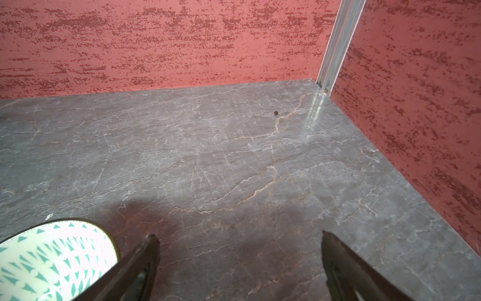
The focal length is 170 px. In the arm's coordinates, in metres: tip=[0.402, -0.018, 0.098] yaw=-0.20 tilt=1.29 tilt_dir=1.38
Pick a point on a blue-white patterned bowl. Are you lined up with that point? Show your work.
Blue-white patterned bowl: pixel (57, 256)
Spot straight below the gripper: (240, 282)
Gap right in the image: about -0.149 m
Gap up in the image: about 0.007 m
Image right, in the arm's axes = (cos(yaw), sin(yaw)) = (cos(-0.20), sin(-0.20)) = (0.980, -0.199)
Image up, in the arm's axes = (-sin(yaw), cos(yaw)) = (0.199, 0.980)
Move = gap right * image right + gap up * image up = -0.149 * (0.980, -0.199) + 0.007 * (0.199, 0.980) = (-0.145, 0.037) m
Goal = tip + move = (0.402, -0.018) + (-0.145, 0.037) = (0.257, 0.019) m
Length of the move = sqrt((-0.145)^2 + 0.037^2) = 0.150 m
Lined up (within 0.02 m)? 0.150 >= 0.02, so no
